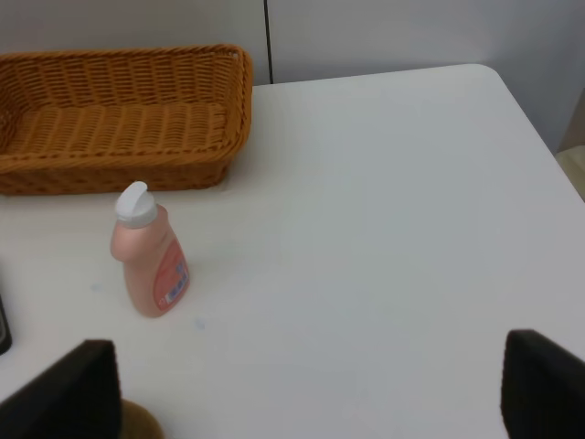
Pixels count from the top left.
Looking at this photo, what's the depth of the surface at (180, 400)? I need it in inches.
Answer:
Depth: 15.9 in.
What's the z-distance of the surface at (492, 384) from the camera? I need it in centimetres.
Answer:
Looks like 40.2 cm.
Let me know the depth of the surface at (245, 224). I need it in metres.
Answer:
About 0.523 m.
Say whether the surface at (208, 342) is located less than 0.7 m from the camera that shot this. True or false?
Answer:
true
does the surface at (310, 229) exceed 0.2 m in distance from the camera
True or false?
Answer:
true
